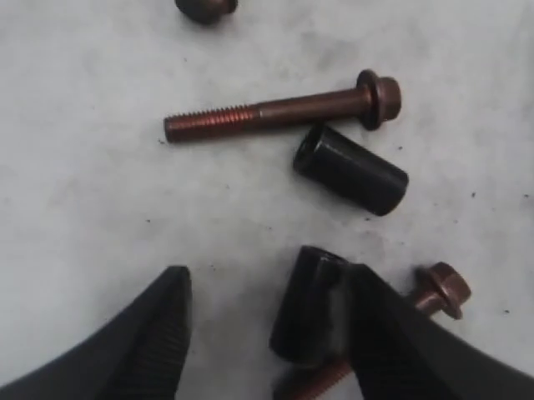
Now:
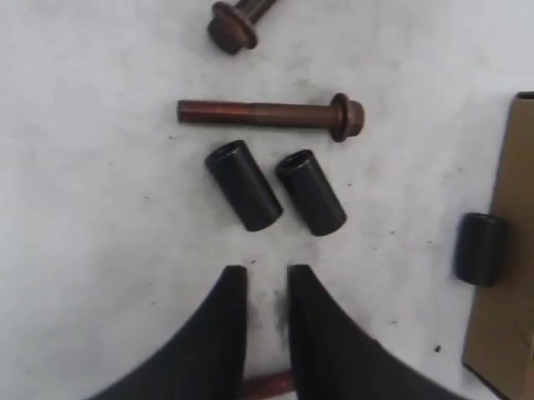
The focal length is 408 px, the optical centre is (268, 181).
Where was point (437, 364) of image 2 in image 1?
out of view
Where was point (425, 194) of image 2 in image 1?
[502, 136]
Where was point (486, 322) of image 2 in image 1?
out of view
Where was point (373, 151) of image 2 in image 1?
[418, 99]
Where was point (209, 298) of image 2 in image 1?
on the gripper
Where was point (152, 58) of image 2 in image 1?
[121, 57]
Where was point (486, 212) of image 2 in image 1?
out of view
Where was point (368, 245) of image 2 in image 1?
[444, 217]
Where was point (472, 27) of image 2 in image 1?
out of view
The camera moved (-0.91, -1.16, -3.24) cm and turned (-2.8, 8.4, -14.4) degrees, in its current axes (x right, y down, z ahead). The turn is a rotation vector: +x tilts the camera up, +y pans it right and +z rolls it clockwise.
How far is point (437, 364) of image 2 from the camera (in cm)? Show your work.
Same point in image 1: out of view, so can't triangulate
Depth ≈ 22.4 cm
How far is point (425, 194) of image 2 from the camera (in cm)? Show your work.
Same point in image 1: (502, 136)
Lens distortion: small
Without the rotation = (502, 136) rotated by (2.8, -8.4, 14.4) degrees = (435, 168)
Parallax in y = 168 - 194 = -26 px
Pixels from centre = 168 - 181 = -13 px
Depth = (focal length * move down - pixels from centre * move ahead) / parallax = (408 * (-1.16) - (-13) * (-3.24)) / (-26) = (-473.28 - 42.12) / (-26) = -515.4 / (-26) = 19.8 cm
